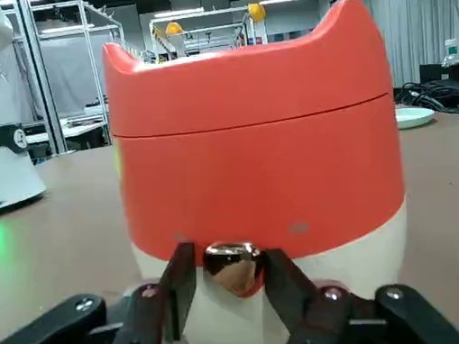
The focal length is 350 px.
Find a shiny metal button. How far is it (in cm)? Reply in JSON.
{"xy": [232, 262], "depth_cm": 14.7}
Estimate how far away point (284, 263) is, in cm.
13.1
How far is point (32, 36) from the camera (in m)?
1.230
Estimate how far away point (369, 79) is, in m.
0.158
